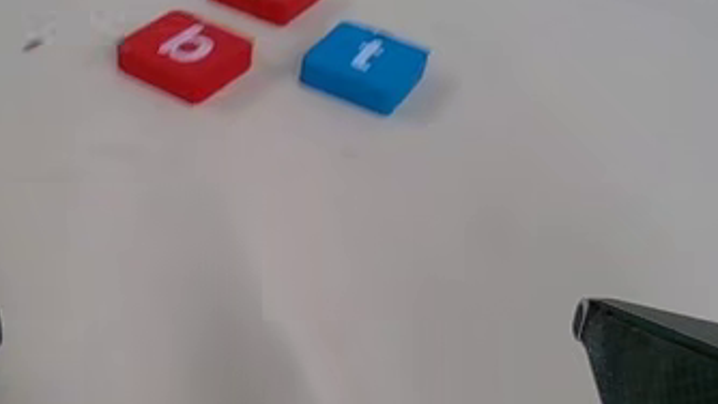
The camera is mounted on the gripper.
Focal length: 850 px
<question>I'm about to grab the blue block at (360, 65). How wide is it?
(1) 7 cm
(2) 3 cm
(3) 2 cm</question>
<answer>(2) 3 cm</answer>
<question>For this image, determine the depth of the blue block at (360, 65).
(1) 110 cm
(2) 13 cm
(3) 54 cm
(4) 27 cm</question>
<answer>(4) 27 cm</answer>
